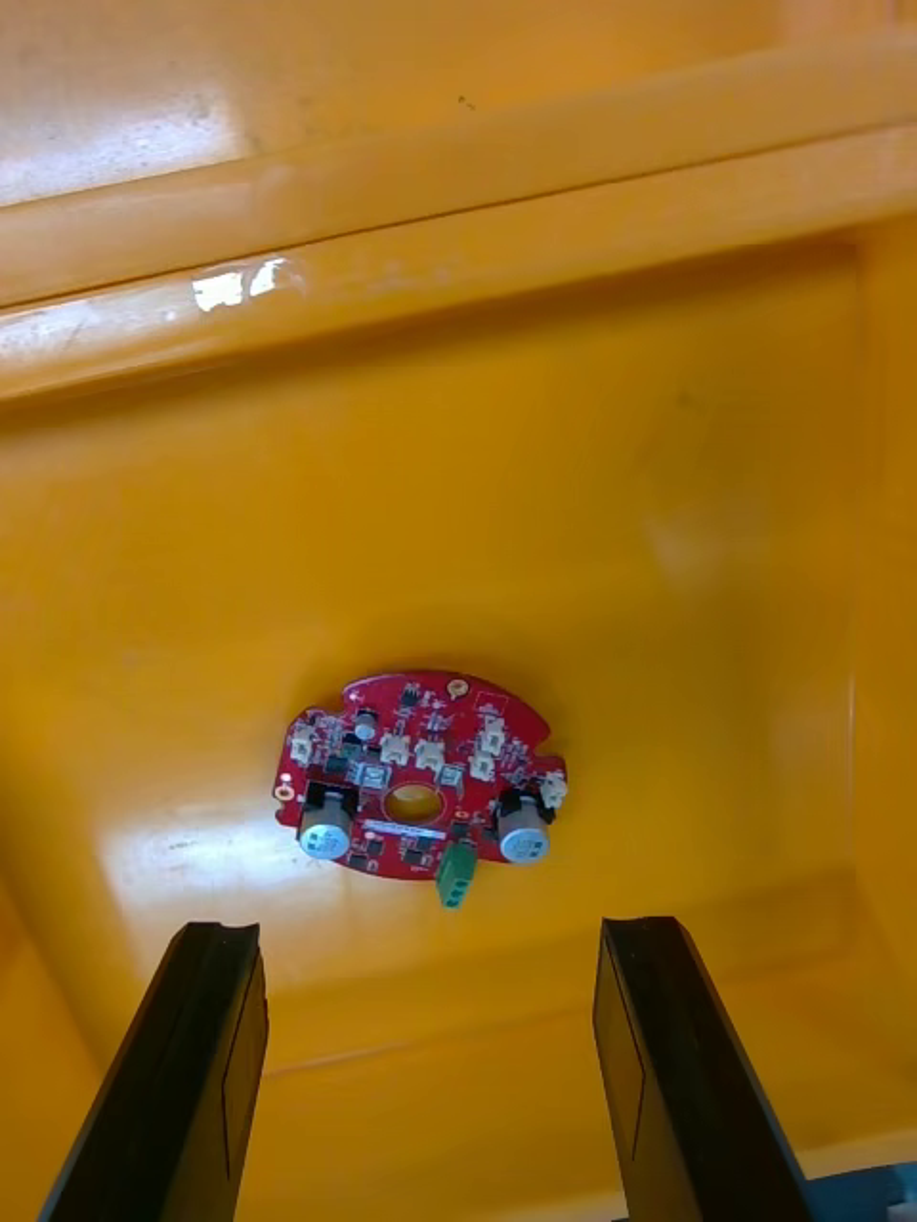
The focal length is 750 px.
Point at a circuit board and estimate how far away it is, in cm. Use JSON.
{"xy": [478, 766], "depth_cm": 23.0}
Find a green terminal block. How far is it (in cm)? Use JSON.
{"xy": [457, 867], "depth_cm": 24.8}
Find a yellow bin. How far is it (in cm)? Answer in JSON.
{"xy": [631, 379], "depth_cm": 20.9}
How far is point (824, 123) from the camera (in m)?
0.133
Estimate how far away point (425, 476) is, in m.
0.214
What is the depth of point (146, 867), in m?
0.256
